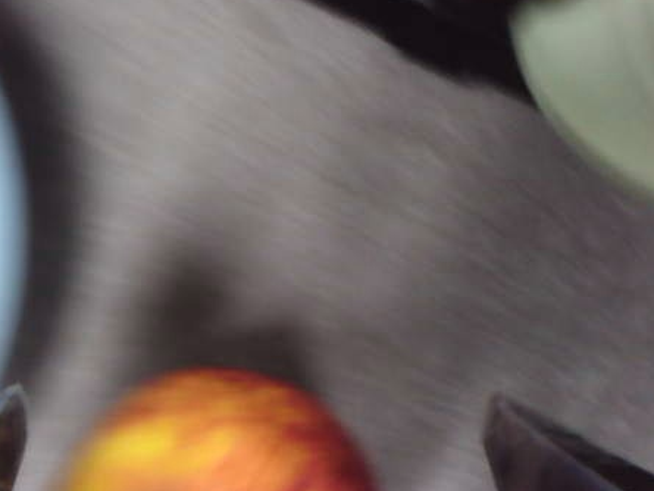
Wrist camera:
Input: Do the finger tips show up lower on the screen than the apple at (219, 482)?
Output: No
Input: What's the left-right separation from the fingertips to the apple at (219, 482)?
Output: Left by 0.7 cm
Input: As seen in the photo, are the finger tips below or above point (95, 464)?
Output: Above
